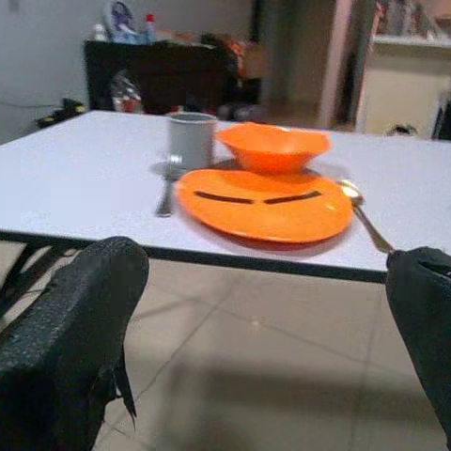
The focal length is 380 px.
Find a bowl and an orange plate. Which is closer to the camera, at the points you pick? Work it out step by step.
Bowl: at (259, 141), depth ≈ 64.5 cm
Orange plate: at (238, 202), depth ≈ 48.1 cm
Depths: 48.1 < 64.5
Answer: orange plate
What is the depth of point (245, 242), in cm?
40.1
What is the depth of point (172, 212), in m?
0.455
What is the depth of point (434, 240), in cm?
44.1
